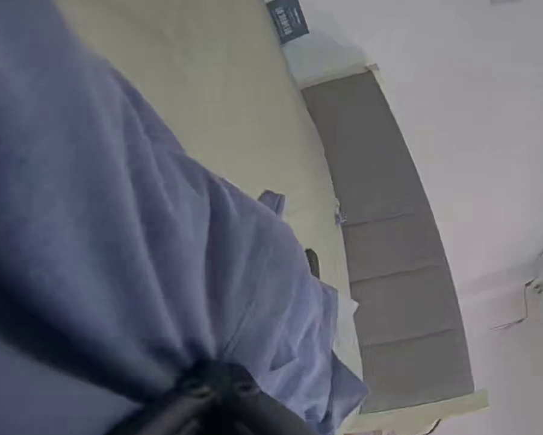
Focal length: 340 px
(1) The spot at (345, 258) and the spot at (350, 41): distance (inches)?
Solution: 33.8
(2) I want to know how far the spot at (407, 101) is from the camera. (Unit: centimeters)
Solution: 149.9
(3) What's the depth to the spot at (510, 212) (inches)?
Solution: 101.5
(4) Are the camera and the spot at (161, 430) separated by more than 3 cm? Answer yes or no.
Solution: Yes.
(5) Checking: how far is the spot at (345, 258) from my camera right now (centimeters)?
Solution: 88.9
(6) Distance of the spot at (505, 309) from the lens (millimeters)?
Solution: 3280
